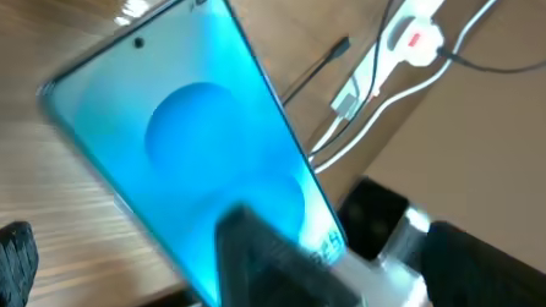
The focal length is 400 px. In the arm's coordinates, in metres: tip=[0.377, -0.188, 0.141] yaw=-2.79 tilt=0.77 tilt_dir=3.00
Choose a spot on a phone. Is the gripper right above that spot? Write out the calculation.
Phone: pixel (164, 107)
Where the gripper would land: (121, 117)
Error right in the picture ≈ 0.014 m
Error up in the picture ≈ -0.003 m
Picture right, in the arm's axes = (cos(yaw), sin(yaw)) = (cos(-2.79), sin(-2.79)) = (-0.939, -0.344)
Picture up, in the arm's axes = (-sin(yaw), cos(yaw)) = (0.344, -0.939)
Move = error right * picture right + error up * picture up = 0.014 * (-0.939, -0.344) + (-0.003) * (0.344, -0.939) = (-0.014, -0.002) m
Target = tip + move = (0.377, -0.188) + (-0.014, -0.002) = (0.363, -0.190) m
Length of the move = sqrt((-0.014)^2 + (-0.002)^2) = 0.014 m
Lined up (within 0.02 m)? 0.014 < 0.02, so yes
